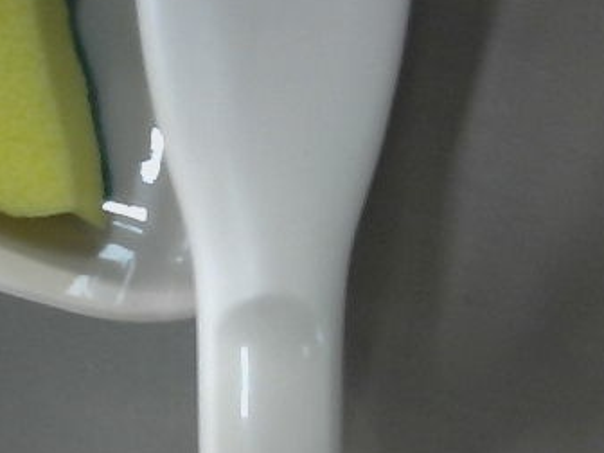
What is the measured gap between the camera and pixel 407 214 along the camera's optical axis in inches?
7.20

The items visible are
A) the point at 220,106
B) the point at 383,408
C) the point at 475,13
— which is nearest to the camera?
the point at 220,106

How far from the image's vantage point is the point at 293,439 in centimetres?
12.5

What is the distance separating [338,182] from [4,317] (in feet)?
0.375

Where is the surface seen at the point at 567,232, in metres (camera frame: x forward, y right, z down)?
(0.178, 0.054, 0.002)

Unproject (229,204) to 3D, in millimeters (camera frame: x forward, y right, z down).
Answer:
(124, -11, -3)

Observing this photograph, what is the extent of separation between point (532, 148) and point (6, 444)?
148 millimetres

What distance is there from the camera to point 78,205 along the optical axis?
0.174 metres

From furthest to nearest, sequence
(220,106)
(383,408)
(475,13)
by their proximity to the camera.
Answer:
(383,408) > (475,13) > (220,106)

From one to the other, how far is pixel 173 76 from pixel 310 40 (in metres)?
0.021

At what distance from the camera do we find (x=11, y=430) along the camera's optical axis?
0.686 ft

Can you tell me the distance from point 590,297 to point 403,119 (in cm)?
5.4

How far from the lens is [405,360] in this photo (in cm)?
19.0

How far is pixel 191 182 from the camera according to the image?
0.420ft

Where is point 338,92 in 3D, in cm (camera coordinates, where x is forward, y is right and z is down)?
(12.6, 0.5, -2.0)

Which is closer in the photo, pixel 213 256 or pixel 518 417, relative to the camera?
pixel 213 256

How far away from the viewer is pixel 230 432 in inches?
4.92

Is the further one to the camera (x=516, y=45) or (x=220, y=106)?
(x=516, y=45)

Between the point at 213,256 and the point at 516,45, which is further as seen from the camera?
the point at 516,45

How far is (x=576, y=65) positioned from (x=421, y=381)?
0.241 feet

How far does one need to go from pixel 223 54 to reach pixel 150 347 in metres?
0.096

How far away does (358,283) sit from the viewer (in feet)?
0.617

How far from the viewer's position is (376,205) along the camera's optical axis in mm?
184
